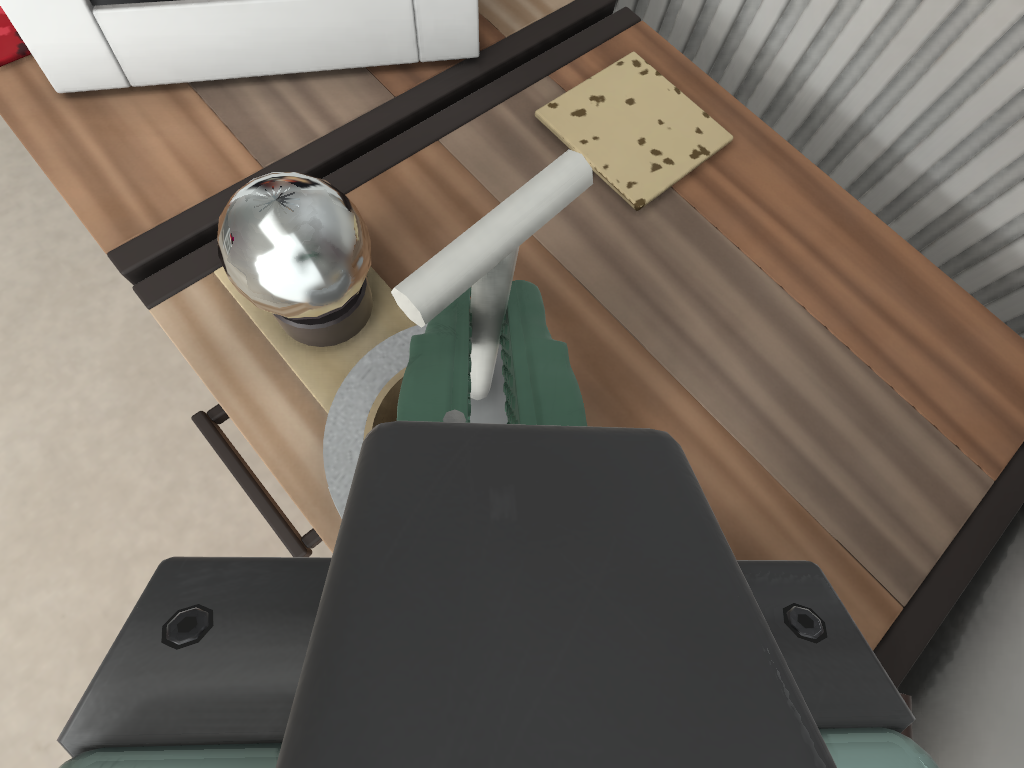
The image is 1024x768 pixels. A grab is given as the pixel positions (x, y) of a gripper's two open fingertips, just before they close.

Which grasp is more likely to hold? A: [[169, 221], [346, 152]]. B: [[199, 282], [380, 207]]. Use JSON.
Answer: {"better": "B", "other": "misses"}

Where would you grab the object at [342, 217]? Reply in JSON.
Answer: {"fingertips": [[204, 290], [389, 222]]}

